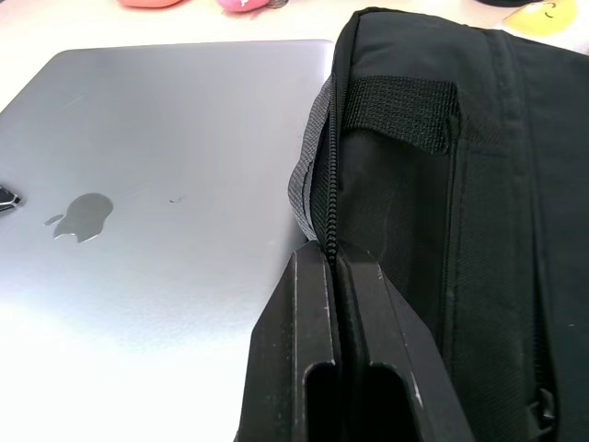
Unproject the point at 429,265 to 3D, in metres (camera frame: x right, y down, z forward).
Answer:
(0.041, 0.014, 0.110)

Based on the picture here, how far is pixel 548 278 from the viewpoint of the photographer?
0.119 metres

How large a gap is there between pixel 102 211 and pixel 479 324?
6.56 inches

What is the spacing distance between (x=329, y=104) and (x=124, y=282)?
10.9cm

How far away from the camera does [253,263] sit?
14.7 centimetres

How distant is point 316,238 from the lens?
0.093 metres

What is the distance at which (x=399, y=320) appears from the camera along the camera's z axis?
0.065 meters

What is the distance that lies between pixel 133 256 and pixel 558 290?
161 millimetres

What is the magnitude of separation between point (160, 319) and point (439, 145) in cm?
12.2

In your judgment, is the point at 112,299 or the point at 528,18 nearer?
the point at 112,299

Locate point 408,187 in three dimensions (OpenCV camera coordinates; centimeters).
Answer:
(3.9, -1.1, 12.4)

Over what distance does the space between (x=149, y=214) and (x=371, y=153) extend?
10.6 centimetres

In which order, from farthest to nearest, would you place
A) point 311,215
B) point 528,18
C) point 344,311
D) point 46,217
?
1. point 528,18
2. point 46,217
3. point 311,215
4. point 344,311

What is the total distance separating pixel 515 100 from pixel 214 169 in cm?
14.6

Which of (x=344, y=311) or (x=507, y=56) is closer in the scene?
(x=344, y=311)

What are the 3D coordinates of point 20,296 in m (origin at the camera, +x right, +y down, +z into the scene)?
(-0.116, 0.033, 0.155)

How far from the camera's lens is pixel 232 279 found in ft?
0.474

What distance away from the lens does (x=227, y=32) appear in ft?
1.440

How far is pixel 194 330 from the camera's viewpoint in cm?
13.4

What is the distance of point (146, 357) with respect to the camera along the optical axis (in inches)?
5.17

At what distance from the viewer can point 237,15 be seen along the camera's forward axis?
0.462 metres

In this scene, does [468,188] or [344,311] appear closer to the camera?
[344,311]

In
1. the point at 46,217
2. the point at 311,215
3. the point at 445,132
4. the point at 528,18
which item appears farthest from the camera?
the point at 528,18
